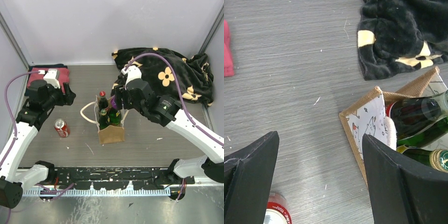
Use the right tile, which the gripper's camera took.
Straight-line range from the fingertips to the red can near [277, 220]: 6in.
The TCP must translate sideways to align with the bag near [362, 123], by 3in to the right.
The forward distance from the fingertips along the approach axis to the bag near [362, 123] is 5in.
